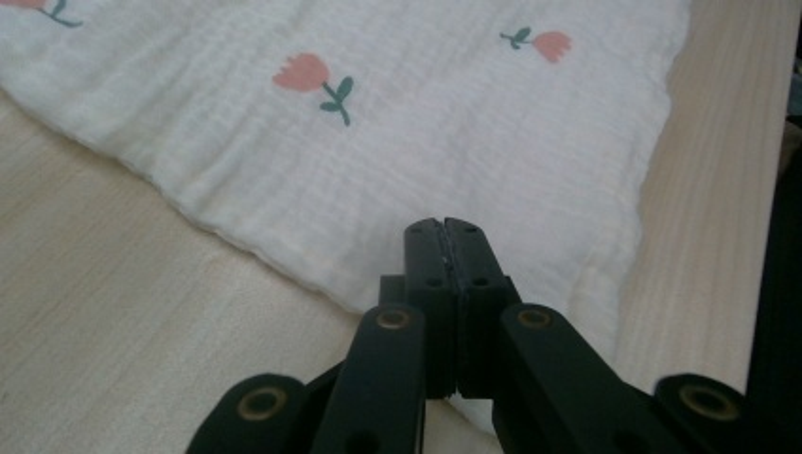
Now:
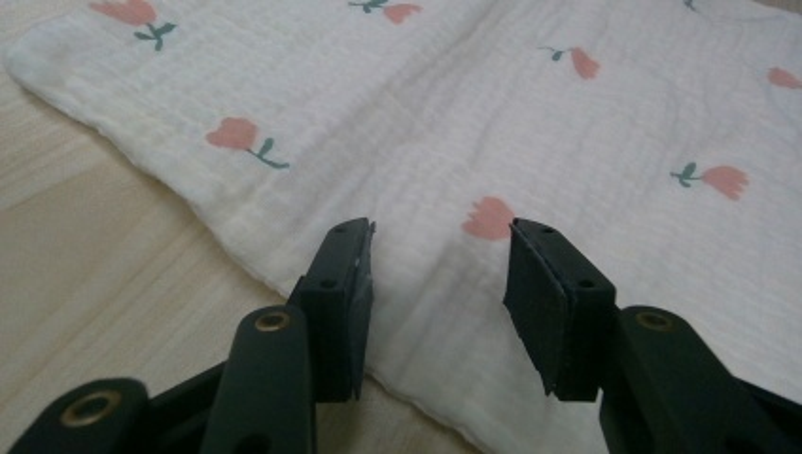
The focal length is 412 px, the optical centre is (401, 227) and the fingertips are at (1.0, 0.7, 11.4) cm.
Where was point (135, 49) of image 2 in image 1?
out of view
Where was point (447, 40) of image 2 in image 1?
out of view
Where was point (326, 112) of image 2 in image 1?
out of view
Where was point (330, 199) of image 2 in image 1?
[133, 56]
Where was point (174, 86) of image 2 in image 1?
out of view
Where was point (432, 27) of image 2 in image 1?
out of view
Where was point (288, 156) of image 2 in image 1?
[82, 14]
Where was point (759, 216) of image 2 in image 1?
[572, 78]
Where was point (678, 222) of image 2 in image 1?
[495, 80]
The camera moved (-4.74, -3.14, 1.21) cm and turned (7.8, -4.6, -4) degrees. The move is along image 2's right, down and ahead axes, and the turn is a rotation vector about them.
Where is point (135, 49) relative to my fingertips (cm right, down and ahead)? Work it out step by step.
In image 1: out of view, so can't triangulate
Estimated depth ~ 14.4 cm
Right of the camera = (x - centre x) * depth / focal length = (135 - 401) * 14.4 / 412 = -9.3 cm
Down from the camera = (y - centre y) * depth / focal length = (49 - 227) * 14.4 / 412 = -6.2 cm
From the fingertips = (right, down, depth) - fingertips = (-9.3, -6.2, 14.4) - (1.0, 0.7, 11.4) = (-10.3, -6.9, 3.0) cm
Would closing now pinch that exact spot? no
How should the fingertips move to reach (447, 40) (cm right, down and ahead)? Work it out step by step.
In image 1: out of view, so can't triangulate
Estimated depth ~ 17.5 cm
Right of the camera = (x - centre x) * depth / focal length = (447 - 401) * 17.5 / 412 = 2.0 cm
Down from the camera = (y - centre y) * depth / focal length = (40 - 227) * 17.5 / 412 = -7.9 cm
From the fingertips = (right, down, depth) - fingertips = (2.0, -7.9, 17.5) - (1.0, 0.7, 11.4) = (1.0, -8.6, 6.1) cm
Would closing now pinch that exact spot? no
